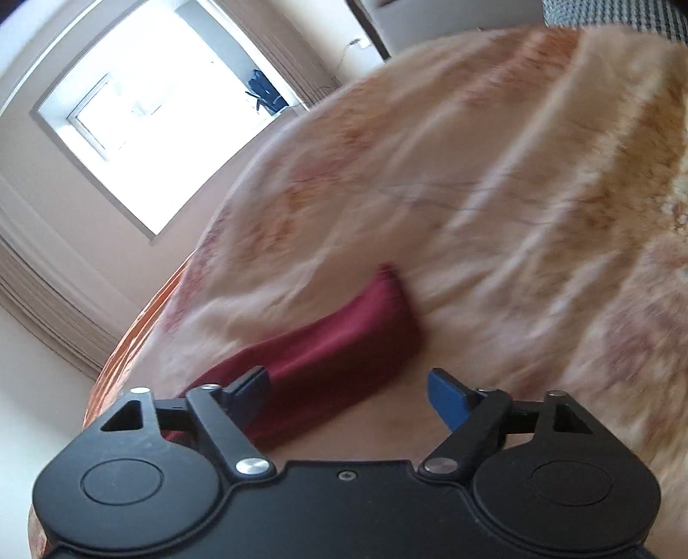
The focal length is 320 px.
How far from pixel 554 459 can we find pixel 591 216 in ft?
0.53

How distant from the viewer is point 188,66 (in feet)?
6.88

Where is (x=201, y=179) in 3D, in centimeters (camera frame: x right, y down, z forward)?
(-126.8, -102.0, 241.1)

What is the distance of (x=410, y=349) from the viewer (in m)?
0.19

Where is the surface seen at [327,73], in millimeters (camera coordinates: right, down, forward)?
(-161, -1698, 1999)

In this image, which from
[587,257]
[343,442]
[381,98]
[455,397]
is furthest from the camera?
[381,98]

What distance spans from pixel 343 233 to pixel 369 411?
0.532ft

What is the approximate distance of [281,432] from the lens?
0.654 feet

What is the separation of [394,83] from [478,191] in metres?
0.20

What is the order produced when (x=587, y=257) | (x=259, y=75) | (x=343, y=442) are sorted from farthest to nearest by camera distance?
(x=259, y=75)
(x=343, y=442)
(x=587, y=257)

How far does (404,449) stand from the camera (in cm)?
15.4

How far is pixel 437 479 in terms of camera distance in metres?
0.05

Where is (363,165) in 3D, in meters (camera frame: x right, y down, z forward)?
(0.015, -0.131, 0.300)

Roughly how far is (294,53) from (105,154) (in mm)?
1858

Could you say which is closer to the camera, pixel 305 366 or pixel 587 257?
pixel 587 257

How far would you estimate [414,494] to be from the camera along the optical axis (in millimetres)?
49

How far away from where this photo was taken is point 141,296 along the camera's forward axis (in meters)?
2.21

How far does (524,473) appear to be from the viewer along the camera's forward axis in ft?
0.16

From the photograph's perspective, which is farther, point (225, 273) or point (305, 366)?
point (225, 273)

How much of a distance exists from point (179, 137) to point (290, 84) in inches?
42.37

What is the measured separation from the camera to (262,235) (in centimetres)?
36.0

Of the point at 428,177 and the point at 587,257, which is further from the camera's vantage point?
the point at 428,177

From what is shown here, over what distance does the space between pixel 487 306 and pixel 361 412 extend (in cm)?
9.6
